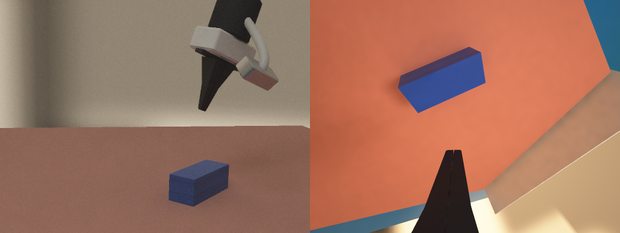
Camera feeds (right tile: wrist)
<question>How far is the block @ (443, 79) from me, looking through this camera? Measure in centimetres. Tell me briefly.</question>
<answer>Depth: 14.8 cm.</answer>
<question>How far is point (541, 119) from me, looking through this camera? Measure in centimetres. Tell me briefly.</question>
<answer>Depth: 39.4 cm.</answer>
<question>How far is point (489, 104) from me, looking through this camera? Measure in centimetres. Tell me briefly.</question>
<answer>Depth: 26.4 cm.</answer>
